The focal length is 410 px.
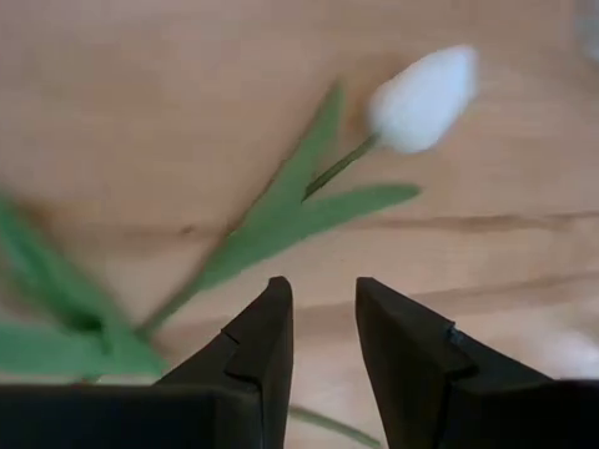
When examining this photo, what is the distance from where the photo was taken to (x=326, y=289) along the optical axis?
21.4 centimetres

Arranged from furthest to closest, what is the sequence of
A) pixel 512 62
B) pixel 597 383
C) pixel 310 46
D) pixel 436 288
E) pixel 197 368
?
pixel 436 288 > pixel 512 62 > pixel 310 46 > pixel 197 368 > pixel 597 383

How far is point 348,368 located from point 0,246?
0.19m

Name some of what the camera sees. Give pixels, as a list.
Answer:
- white tulip bud (423,97)

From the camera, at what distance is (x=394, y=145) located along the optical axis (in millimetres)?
190

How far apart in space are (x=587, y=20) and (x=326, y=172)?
0.494 feet

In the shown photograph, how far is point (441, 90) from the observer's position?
17.0 cm

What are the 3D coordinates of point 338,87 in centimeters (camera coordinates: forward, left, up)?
(17.1, -1.6, 5.7)

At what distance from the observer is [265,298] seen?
88 millimetres

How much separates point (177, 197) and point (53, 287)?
2.45 inches

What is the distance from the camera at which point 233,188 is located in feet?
0.57

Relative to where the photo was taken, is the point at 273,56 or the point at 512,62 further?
the point at 512,62

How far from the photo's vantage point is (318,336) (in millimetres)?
226

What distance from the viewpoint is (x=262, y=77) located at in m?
0.16

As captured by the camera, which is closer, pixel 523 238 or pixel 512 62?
pixel 512 62

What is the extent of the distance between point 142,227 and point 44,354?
0.07 meters

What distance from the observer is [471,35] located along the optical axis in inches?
7.20

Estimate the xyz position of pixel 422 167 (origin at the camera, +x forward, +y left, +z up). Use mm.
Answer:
(203, -61, 28)
